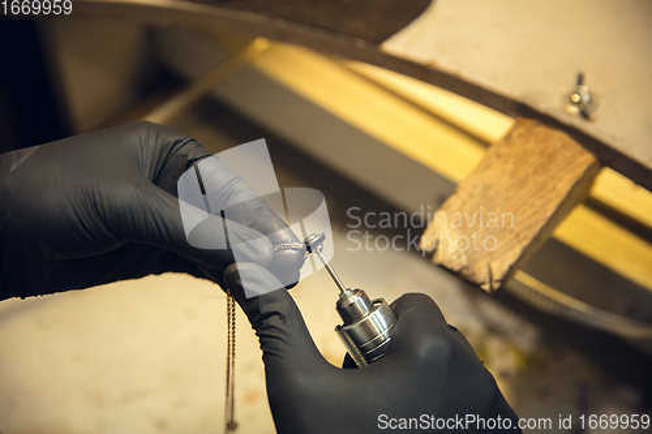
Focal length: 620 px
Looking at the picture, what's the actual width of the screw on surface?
16 mm
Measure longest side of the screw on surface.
25 mm
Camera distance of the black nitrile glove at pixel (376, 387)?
284 mm
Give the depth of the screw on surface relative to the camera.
337 mm
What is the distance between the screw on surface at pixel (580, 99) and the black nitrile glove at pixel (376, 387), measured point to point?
191 mm
